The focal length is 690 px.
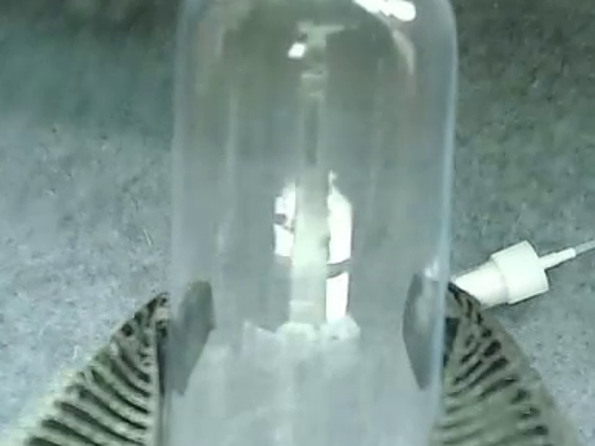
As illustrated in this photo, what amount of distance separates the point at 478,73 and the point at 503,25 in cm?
3.0

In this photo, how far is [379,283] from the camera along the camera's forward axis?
0.124 metres

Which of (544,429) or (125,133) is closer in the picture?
(544,429)

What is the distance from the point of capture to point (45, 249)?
342 mm

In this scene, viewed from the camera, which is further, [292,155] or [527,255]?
[527,255]

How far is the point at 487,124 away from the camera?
328 millimetres

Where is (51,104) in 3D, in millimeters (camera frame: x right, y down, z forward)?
(-128, -62, 365)

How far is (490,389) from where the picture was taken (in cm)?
11.8

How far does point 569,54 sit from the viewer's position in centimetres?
33.1

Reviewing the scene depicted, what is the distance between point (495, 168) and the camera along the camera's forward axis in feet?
1.055

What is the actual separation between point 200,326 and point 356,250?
3.2cm

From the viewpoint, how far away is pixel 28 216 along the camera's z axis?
348mm

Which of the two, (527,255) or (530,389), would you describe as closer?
(530,389)

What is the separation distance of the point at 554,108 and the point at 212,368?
255 mm

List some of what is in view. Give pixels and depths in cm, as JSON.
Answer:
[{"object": "uncapped bottle", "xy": [316, 108], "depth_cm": 12.1}]

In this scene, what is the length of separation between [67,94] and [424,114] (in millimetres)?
282

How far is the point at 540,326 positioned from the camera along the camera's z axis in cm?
30.1

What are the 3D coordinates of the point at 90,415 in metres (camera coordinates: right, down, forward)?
(-0.032, 0.030, 0.111)
